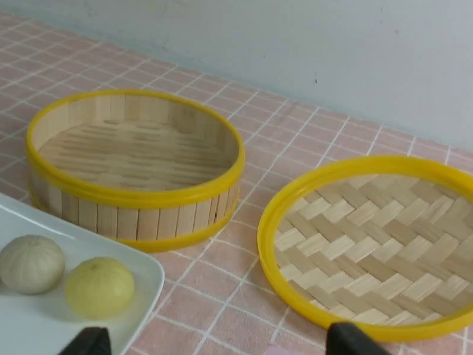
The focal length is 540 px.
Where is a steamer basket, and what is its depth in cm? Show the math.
Location: (135, 153)
Edge pixels: (31, 123), (236, 202)
Size in pixels = √((236 − 31)² + (202 − 123)²) = 220 px
Actual size ≈ 22.5 cm
Distance from the camera = focal length × actual size ÷ size in pixels = 540 × 22.5 ÷ 220 = 55.2 cm
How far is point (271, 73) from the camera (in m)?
0.848
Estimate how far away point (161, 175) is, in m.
0.580
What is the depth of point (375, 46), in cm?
75.6
